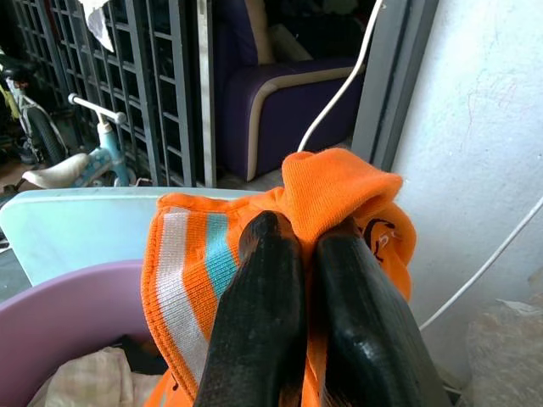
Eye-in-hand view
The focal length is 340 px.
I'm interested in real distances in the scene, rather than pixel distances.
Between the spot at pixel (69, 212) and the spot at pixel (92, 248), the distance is 55 mm.
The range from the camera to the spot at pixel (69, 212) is 427 mm.
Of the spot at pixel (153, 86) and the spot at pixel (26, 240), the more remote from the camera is the spot at pixel (153, 86).
